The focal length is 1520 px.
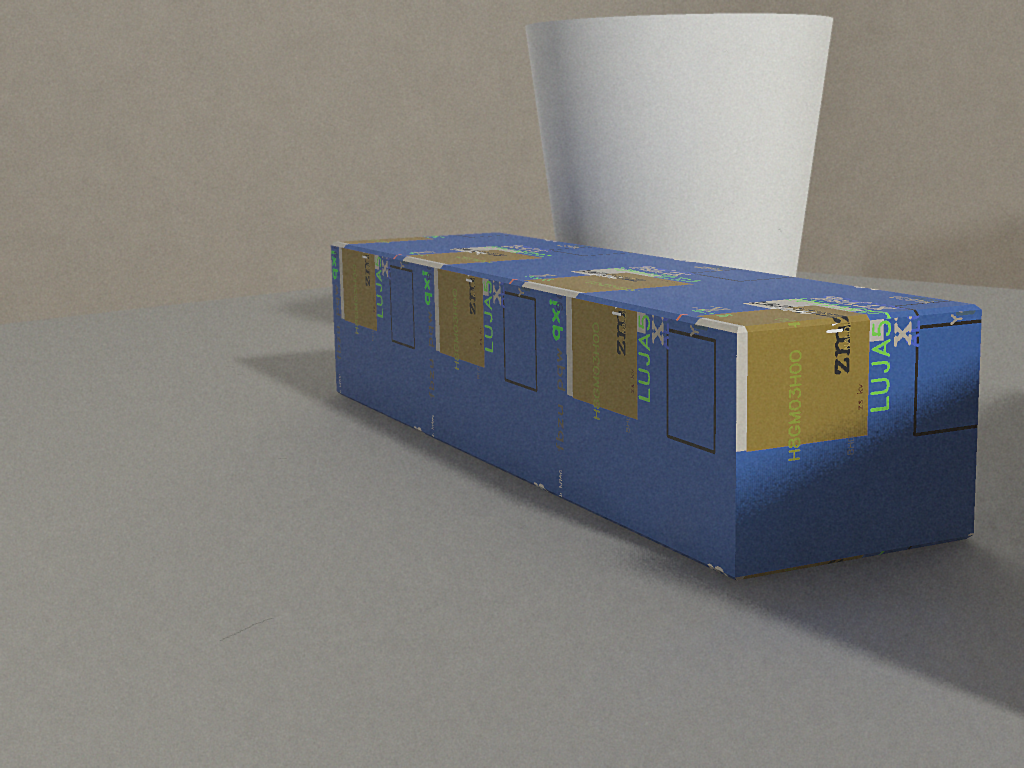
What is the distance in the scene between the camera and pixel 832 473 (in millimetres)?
229

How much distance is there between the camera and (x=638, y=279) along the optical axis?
28.0cm

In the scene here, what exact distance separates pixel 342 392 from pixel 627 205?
0.274ft

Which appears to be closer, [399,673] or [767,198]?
[399,673]

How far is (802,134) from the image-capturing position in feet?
1.20

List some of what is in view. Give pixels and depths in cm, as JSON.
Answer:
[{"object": "cup", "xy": [681, 132], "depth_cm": 35.1}]

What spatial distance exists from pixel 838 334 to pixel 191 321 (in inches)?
13.03

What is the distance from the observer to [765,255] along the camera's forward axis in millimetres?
366

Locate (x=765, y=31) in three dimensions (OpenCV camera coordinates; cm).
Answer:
(5.8, -8.0, 34.7)

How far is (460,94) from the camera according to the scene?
9.664 feet

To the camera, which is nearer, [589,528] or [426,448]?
[589,528]

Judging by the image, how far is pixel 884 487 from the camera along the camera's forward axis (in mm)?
234

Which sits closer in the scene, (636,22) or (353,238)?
(636,22)

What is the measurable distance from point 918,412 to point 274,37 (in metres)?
2.74

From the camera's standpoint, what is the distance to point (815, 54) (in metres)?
0.36

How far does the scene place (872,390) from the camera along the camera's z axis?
9.05 inches

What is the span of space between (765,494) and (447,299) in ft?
0.35

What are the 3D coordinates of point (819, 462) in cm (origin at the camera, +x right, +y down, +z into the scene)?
(4.6, 1.2, 22.8)
